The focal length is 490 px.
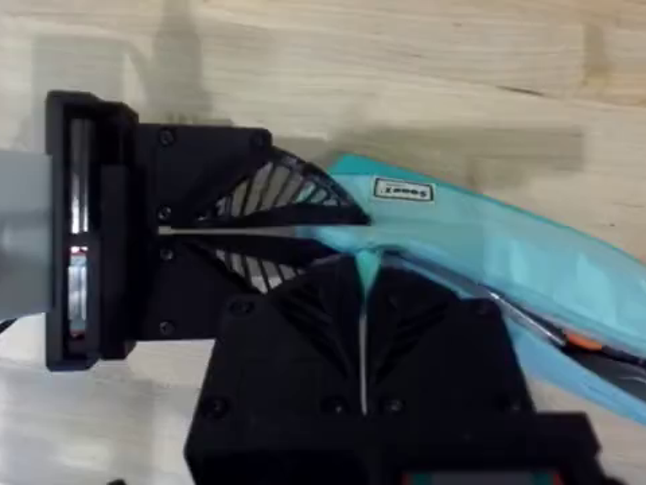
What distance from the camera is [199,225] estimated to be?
0.658 feet

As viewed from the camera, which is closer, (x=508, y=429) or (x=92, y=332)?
(x=508, y=429)

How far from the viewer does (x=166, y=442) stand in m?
0.35

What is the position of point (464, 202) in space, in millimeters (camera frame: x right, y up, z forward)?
(72, 20, 246)

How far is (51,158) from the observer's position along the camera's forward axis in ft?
0.58

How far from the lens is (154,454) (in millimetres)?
353

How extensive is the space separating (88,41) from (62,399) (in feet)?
0.80

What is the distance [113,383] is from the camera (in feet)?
1.15

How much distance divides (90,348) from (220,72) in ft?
0.67

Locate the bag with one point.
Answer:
(529,275)

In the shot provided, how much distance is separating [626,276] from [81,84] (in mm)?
343

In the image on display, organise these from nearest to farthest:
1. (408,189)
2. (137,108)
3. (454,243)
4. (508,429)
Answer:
(508,429) < (454,243) < (408,189) < (137,108)

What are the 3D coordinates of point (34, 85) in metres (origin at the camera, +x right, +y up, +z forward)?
(-0.189, 0.104, 0.337)

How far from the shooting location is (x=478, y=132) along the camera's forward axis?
30.7cm

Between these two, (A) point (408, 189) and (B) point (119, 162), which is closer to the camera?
(B) point (119, 162)

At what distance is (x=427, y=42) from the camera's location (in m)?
0.30

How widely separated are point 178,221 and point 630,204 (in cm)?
27.3

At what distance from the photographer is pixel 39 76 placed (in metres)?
0.34
